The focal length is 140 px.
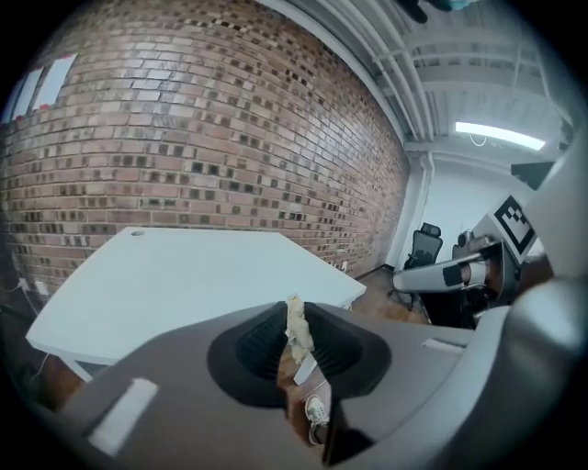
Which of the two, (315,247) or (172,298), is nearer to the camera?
(172,298)

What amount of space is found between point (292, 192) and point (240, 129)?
45.2 centimetres

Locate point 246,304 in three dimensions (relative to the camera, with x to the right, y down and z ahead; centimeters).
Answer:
(-9.9, 14.6, 26.0)

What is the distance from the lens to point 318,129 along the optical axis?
2.603 feet

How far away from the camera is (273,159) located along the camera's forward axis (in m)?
0.697

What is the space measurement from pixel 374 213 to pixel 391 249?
161.3cm

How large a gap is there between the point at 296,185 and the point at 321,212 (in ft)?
1.016

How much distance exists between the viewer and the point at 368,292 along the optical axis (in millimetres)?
1695

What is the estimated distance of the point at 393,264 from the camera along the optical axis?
262.4 centimetres

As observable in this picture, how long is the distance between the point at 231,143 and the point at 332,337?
75.7 centimetres

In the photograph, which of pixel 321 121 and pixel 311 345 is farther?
pixel 321 121

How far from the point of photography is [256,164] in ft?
2.155

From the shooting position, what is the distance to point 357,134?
102.9 cm

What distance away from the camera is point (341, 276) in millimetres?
451

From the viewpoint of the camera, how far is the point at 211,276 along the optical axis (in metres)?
0.311

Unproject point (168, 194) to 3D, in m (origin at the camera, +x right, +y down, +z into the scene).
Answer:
(-0.543, -0.173, 0.463)

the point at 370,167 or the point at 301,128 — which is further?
the point at 370,167

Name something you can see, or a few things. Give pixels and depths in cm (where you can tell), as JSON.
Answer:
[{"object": "brick wall", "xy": [203, 128], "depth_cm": 45.4}, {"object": "tissue", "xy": [298, 332]}, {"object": "office chair", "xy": [423, 245], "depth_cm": 160.5}]
